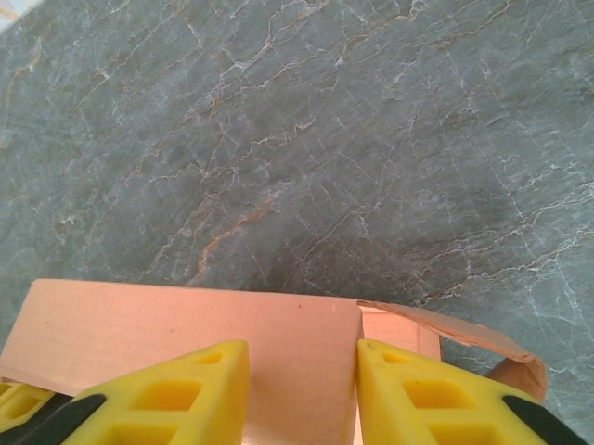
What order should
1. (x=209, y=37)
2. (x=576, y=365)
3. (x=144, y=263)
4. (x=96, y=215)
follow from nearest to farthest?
(x=576, y=365), (x=209, y=37), (x=144, y=263), (x=96, y=215)

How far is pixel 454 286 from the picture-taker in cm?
19.6

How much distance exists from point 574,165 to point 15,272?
1.634ft

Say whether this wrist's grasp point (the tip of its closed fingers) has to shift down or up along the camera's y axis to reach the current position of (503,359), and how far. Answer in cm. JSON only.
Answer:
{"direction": "down", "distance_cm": 3.7}

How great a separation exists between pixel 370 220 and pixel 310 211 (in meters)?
0.040

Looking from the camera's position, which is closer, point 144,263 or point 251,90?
point 251,90

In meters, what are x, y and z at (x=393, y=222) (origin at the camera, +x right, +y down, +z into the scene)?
(0.054, 0.002, 0.209)

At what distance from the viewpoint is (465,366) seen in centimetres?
19.4

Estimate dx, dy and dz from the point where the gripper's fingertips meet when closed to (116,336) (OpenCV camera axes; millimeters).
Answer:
(-62, 4, 28)

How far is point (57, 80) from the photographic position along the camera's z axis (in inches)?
13.67

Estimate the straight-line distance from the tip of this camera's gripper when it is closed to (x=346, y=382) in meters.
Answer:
0.014

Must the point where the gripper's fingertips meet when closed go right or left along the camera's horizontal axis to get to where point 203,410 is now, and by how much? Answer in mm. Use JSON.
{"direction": "left", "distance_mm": 16}

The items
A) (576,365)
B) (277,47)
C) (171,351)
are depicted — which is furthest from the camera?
(277,47)

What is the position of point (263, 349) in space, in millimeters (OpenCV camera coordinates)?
(-10, 34, 95)

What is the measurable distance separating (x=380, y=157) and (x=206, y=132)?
0.132 m

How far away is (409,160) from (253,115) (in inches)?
4.36

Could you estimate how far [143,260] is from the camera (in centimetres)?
30.1

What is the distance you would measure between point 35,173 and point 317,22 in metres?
0.325

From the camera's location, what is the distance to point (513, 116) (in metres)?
0.181

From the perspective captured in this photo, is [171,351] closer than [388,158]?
Yes

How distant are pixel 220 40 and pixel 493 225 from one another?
21.8cm

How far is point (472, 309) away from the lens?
0.192 m

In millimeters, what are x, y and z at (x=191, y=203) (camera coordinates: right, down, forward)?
(-83, -12, 276)

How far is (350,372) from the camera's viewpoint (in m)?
0.085

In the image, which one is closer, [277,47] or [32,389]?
[32,389]

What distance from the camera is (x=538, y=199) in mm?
177

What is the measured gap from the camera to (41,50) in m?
0.357
